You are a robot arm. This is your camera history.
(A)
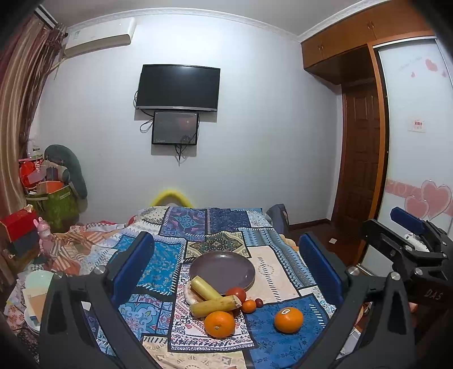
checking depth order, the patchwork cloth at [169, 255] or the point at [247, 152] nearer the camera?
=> The patchwork cloth at [169, 255], I think.
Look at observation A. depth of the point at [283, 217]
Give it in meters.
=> Maybe 1.68 m.
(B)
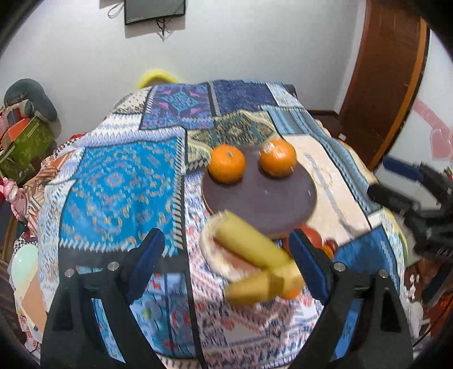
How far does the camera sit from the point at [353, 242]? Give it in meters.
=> Maybe 0.23 m.
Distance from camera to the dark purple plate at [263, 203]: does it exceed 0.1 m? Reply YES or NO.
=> YES
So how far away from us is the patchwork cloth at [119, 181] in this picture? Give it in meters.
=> Close to 0.26 m.
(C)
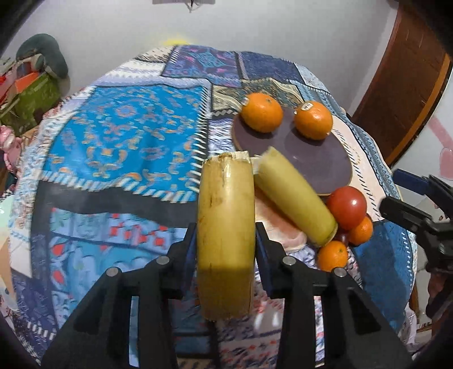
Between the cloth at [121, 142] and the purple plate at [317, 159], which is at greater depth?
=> The purple plate is deeper.
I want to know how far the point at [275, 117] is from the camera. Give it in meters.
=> About 0.22 m from the camera.
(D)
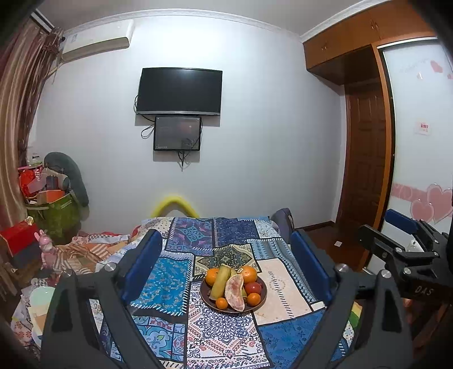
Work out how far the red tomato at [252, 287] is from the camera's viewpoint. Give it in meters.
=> Somewhere near 0.41 m.
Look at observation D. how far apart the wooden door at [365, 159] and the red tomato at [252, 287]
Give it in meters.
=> roughly 2.07 m
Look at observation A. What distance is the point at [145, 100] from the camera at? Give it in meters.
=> Estimated at 1.24 m.
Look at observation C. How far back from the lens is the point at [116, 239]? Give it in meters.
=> I'd say 0.12 m.
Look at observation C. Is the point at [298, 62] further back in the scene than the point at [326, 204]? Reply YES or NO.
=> YES
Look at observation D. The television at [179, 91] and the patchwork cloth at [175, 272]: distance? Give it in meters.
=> Approximately 1.33 m.
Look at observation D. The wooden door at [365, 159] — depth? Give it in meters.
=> The wooden door at [365, 159] sits about 1.60 m away.
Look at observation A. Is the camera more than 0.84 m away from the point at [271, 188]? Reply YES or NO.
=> YES
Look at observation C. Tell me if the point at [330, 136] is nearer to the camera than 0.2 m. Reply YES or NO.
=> NO
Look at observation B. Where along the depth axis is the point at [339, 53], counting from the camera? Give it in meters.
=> I'd estimate 1.20 m.
